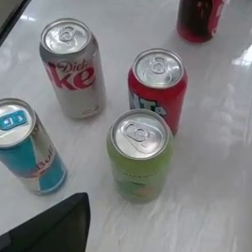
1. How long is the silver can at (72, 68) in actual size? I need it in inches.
5.0 in.
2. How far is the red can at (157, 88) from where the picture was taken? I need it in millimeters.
311 mm.
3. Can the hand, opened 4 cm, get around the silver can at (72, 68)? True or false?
False.
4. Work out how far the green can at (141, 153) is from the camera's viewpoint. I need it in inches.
11.0 in.
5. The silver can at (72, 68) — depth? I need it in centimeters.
33.6 cm.
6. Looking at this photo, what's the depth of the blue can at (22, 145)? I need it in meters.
0.271 m.
